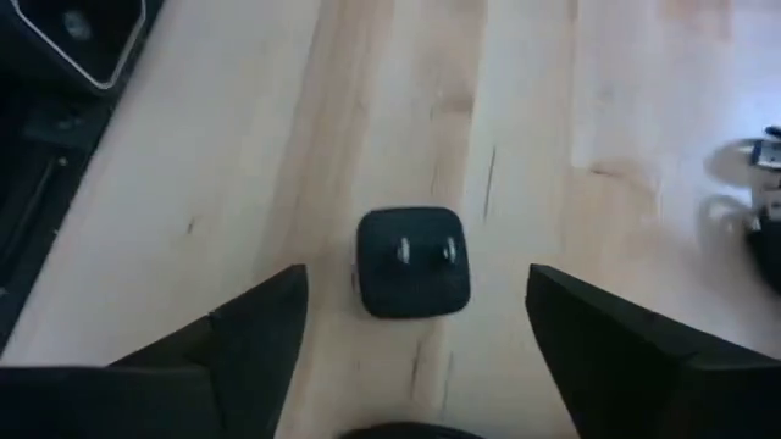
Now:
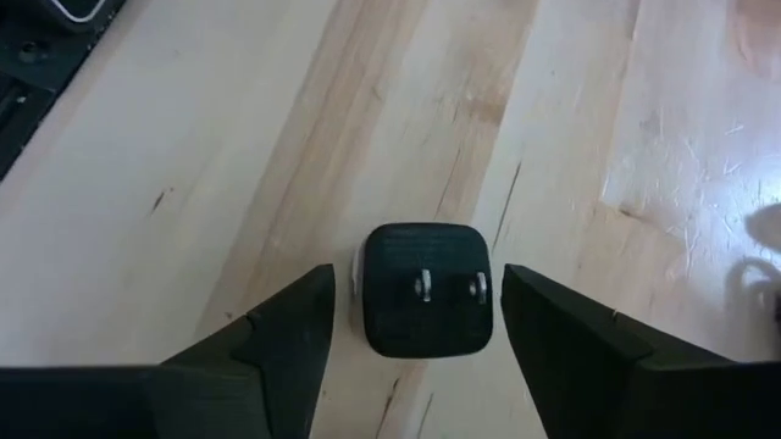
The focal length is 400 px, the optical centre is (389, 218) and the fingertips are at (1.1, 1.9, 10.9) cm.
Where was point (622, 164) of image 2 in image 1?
[586, 131]
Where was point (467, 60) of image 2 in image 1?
[434, 63]
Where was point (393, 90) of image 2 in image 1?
[374, 100]
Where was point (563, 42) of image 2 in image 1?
[516, 34]
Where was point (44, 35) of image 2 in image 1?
[75, 105]
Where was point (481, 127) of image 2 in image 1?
[456, 118]
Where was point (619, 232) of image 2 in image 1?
[593, 189]
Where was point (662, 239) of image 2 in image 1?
[632, 189]
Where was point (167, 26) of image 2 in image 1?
[174, 78]
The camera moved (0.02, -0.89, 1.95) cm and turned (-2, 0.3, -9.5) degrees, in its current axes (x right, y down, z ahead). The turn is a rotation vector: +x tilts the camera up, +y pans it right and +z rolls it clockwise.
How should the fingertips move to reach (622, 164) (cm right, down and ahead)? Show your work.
Same point in image 1: (586, 131)
Lens distortion: small
With the camera's turn undone = (586, 131) rotated by (2, -0.3, 9.5) degrees = (598, 150)
Disparity in x = 598 − 622 = -24 px
Pixels from centre = 598 − 389 = 209 px
Depth = (focal length × move right − pixels from centre × move ahead) ÷ disparity = (400 × 0.02 − 209 × 1.95) ÷ (-24) = (8 − 407.55) ÷ (-24) = -399.55 ÷ (-24) = 16.6 cm
Right of the camera ≈ 9.8 cm
Down from the camera ≈ -2.3 cm
From the fingertips = (right, down, depth) − fingertips = (9.8, -2.3, 16.6) − (1.1, 1.9, 10.9) = (8.7, -4.2, 5.7) cm
Between the fingers? no
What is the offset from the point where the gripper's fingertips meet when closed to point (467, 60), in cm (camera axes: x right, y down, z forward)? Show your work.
Same point in image 1: (434, 63)
Lens distortion: small
With the camera's turn undone = (434, 63) rotated by (2, -0.3, 9.5) degrees = (459, 56)
Disparity in x = 459 − 467 = -8 px, too small to triangulate
Estimated depth ≈ 15.5 cm
Right of the camera = (x − centre x) × depth ÷ focal length = (467 − 389) × 15.5 ÷ 400 = 3.0 cm
Down from the camera = (y − centre y) × depth ÷ focal length = (60 − 218) × 15.5 ÷ 400 = -6.1 cm
From the fingertips = (right, down, depth) − fingertips = (3.0, -6.1, 15.5) − (1.1, 1.9, 10.9) = (1.9, -8.0, 4.6) cm
Between the fingers? no
